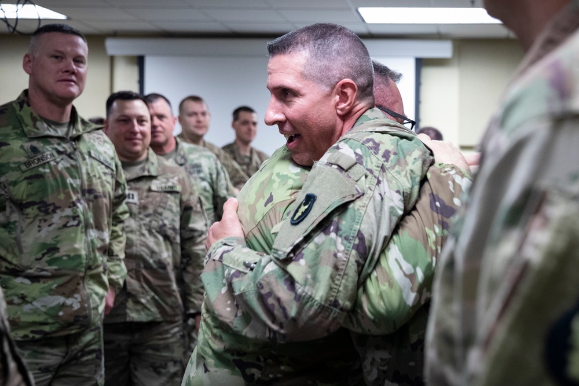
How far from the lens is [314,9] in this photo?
672 cm

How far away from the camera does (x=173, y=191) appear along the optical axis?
345 centimetres

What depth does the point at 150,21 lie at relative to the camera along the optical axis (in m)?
7.73

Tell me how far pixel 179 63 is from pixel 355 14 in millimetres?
2773

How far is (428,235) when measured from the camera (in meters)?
1.31

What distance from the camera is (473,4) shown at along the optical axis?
20.5ft

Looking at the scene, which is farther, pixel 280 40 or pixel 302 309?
pixel 280 40

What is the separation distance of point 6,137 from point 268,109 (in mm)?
1433

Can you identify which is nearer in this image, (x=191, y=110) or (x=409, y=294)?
(x=409, y=294)

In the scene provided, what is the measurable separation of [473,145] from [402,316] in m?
7.52

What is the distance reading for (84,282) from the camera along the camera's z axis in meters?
2.61

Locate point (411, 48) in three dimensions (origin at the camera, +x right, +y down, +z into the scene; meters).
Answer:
(1.57, -1.86, 8.04)

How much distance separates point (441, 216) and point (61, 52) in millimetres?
2041

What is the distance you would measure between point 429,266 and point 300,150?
486 mm

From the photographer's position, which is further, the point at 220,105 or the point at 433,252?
the point at 220,105

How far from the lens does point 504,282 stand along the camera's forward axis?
55 cm

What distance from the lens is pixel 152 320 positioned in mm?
3291

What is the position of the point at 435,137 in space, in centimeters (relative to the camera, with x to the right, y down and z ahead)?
(104, -40, 444)

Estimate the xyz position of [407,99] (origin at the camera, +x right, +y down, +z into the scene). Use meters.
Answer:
(1.56, -1.24, 8.23)

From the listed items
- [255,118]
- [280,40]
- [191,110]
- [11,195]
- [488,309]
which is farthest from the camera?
[255,118]

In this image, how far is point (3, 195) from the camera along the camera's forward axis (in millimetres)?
2439

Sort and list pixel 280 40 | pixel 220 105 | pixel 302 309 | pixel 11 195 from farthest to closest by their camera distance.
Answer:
pixel 220 105 > pixel 11 195 > pixel 280 40 > pixel 302 309

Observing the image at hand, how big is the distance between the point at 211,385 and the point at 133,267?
75.8 inches
